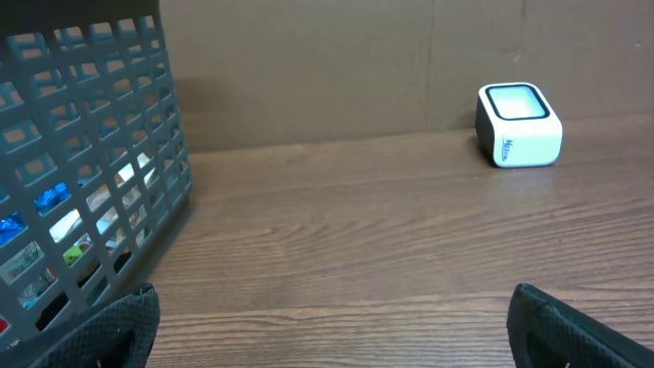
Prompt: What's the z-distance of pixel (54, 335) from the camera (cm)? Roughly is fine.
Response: Around 6 cm.

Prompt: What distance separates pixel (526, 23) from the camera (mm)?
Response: Around 533 mm.

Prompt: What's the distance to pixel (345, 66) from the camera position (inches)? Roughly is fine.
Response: Around 22 in.

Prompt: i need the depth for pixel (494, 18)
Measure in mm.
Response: Around 531 mm.

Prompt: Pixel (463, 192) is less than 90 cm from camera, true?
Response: Yes.

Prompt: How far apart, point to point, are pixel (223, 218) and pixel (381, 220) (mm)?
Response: Around 206 mm.

